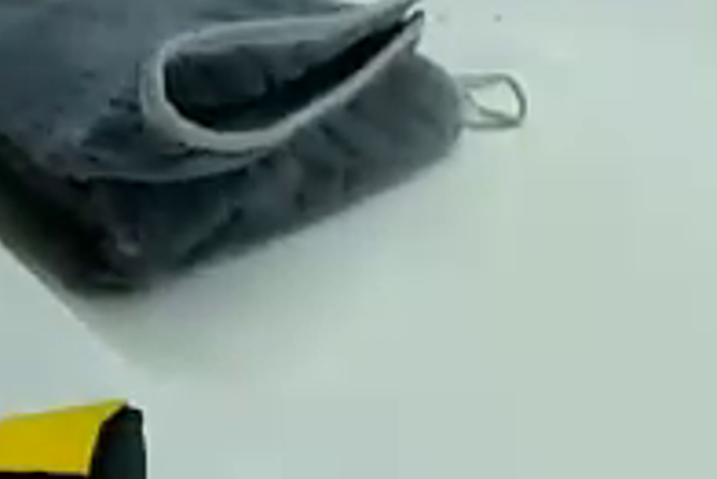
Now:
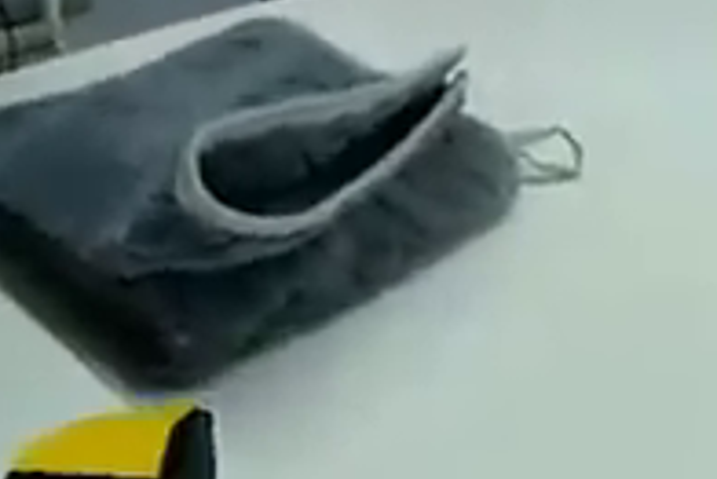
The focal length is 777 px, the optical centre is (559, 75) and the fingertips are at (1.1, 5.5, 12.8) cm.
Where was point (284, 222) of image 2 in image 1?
[240, 140]
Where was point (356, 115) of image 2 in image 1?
[317, 42]
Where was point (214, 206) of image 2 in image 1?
[174, 118]
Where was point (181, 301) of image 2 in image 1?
[132, 210]
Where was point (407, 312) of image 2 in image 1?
[352, 242]
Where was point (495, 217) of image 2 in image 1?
[438, 156]
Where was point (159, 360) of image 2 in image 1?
[102, 265]
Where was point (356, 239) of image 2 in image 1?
[302, 163]
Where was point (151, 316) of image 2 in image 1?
[101, 222]
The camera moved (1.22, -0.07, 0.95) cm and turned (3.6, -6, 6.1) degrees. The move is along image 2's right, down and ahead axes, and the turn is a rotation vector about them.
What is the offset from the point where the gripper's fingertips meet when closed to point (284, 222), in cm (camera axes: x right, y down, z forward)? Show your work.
Same point in image 1: (240, 140)
Lens distortion: large, but it mostly cancels out here
With the camera's turn undone = (240, 140) rotated by (-3.6, 6, -6.1) degrees = (340, 215)
Disparity in x = 340 - 284 = 56 px
Pixels from centre = 340 - 559 = -219 px
Depth = (focal length × move right - pixels from centre × move ahead) / disparity = (777 × 1.22 - (-219) × 0.95) / 56 = (947.94 - (-208.05)) / 56 = 1155.99 / 56 = 20.6 cm
Right of the camera ≈ -7.8 cm
Down from the camera ≈ 4.2 cm
Offset = (right, down, depth) - fingertips = (-7.8, 4.2, 20.6) - (1.1, 5.5, 12.8) = (-8.9, -1.3, 7.8) cm
If I closed now, would that point be between the fingertips? no
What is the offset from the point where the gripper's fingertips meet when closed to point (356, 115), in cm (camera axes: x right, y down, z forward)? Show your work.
Same point in image 1: (317, 42)
Lens distortion: small
With the camera's turn undone = (317, 42) rotated by (-3.6, 6, -6.1) degrees = (404, 112)
Disparity in x = 404 - 356 = 48 px
Pixels from centre = 404 - 559 = -155 px
Depth = (focal length × move right - pixels from centre × move ahead) / disparity = (777 × 1.22 - (-155) × 0.95) / 48 = (947.94 - (-147.25)) / 48 = 1095.19 / 48 = 22.8 cm
Right of the camera = (x - centre x) × depth / focal length = (356 - 559) × 22.8 / 777 = -6.0 cm
Down from the camera = (y - centre y) × depth / focal length = (115 - 75) × 22.8 / 777 = 1.2 cm
Offset = (right, down, depth) - fingertips = (-6.0, 1.2, 22.8) - (1.1, 5.5, 12.8) = (-7.1, -4.3, 10.0) cm
If I closed now, would that point be between the fingertips? no
